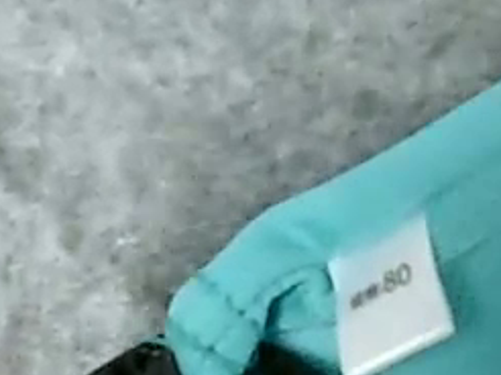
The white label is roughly 1.3 cm across.
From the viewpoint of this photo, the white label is 11.1 cm away.
